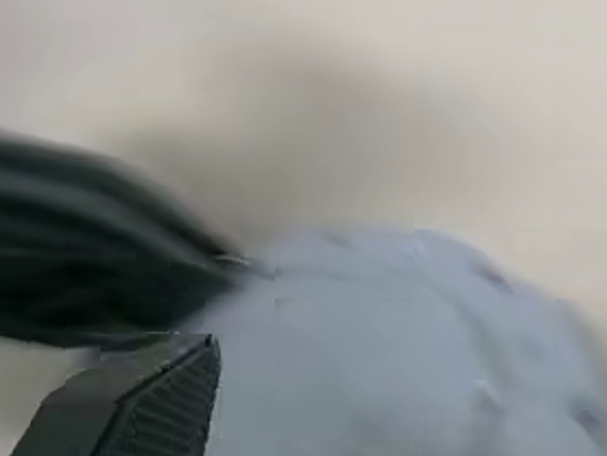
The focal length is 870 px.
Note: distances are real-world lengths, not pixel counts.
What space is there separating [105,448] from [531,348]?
0.09 meters

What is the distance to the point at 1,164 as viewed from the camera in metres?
0.15

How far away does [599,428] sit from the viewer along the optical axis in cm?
13.3

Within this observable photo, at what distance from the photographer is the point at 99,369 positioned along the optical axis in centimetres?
8.9

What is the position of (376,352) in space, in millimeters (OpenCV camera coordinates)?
(12, 20, 138)

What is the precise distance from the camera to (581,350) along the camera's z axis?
14.2 cm

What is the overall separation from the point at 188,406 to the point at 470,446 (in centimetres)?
5.3

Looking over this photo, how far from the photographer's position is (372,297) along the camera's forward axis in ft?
0.48

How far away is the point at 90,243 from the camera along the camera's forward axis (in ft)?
0.47

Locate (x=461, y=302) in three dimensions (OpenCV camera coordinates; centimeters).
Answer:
(2.7, 1.3, 14.4)

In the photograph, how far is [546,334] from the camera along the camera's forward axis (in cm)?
14.3

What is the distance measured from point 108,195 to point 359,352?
5.0 cm

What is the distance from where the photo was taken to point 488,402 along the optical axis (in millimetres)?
131

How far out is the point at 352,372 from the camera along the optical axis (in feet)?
0.45

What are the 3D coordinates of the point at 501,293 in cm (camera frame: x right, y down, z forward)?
(3.5, 1.2, 14.9)
